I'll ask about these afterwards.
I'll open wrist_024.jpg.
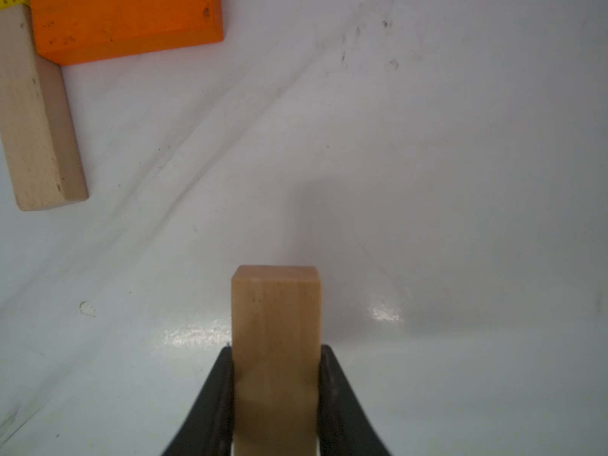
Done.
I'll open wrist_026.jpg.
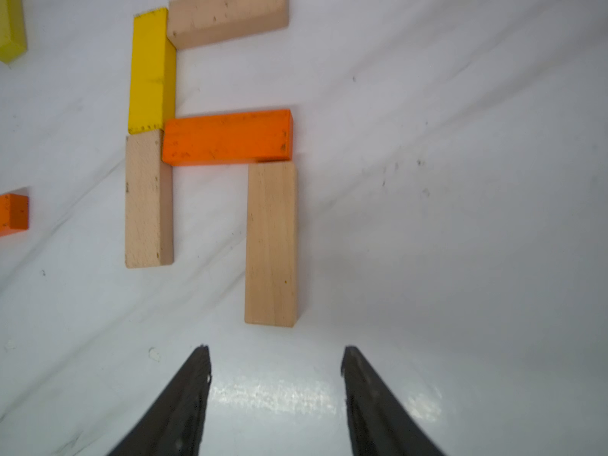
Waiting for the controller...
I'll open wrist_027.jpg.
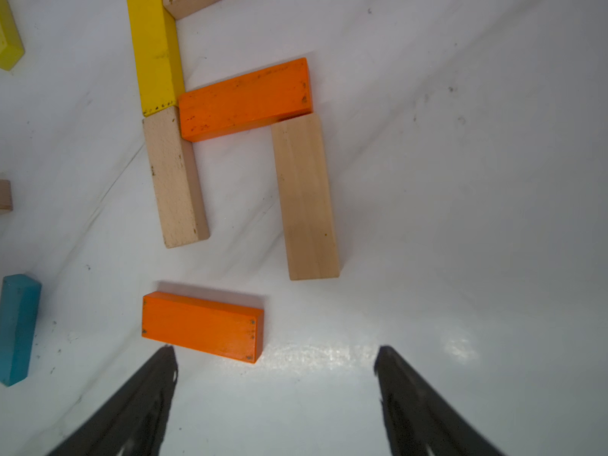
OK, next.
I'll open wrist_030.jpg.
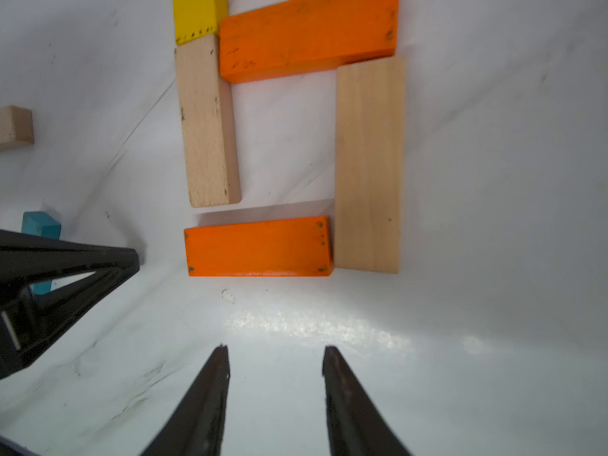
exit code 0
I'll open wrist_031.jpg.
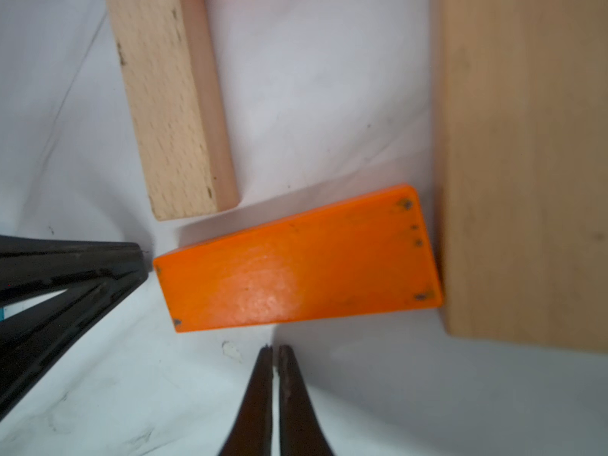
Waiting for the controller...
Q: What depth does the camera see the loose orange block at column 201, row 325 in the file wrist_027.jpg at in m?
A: 0.16 meters.
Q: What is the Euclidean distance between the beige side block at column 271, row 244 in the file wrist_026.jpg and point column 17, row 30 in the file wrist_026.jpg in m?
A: 0.31 meters.
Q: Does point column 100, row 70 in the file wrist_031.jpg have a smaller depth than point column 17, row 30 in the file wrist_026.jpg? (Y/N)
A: Y.
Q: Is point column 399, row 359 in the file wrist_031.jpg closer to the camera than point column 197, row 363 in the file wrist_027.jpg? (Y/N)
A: Y.
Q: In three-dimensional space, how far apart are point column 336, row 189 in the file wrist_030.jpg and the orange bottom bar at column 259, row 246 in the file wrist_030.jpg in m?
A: 0.05 meters.
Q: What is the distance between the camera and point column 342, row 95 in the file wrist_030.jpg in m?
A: 0.12 meters.
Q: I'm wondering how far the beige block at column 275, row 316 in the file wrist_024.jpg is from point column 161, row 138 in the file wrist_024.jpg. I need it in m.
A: 0.10 meters.
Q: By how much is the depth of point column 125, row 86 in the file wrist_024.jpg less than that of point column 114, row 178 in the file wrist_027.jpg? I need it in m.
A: 0.07 meters.
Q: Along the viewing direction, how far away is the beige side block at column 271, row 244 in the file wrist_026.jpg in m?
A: 0.15 meters.
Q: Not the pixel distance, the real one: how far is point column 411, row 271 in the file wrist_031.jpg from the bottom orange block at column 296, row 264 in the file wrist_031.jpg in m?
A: 0.03 meters.
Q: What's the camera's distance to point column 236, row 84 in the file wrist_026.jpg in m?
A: 0.17 meters.
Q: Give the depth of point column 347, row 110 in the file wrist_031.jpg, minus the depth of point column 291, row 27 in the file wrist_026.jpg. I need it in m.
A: -0.10 meters.
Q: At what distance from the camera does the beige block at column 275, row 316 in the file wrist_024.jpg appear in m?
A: 0.08 meters.
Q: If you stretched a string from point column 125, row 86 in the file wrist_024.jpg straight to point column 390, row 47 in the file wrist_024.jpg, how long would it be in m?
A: 0.13 meters.
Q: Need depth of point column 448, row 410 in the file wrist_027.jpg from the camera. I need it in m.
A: 0.07 meters.
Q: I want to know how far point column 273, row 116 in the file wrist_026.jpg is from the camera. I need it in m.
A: 0.15 meters.
